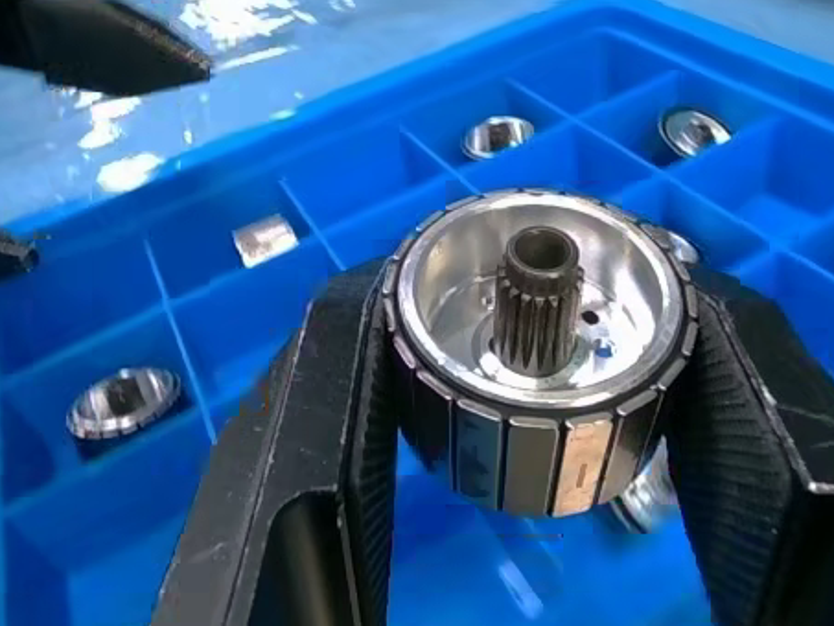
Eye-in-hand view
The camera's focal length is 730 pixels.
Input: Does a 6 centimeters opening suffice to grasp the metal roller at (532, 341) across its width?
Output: yes
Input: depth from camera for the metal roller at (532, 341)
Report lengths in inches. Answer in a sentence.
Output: In camera coordinates, the metal roller at (532, 341) has a depth of 3.0 inches.
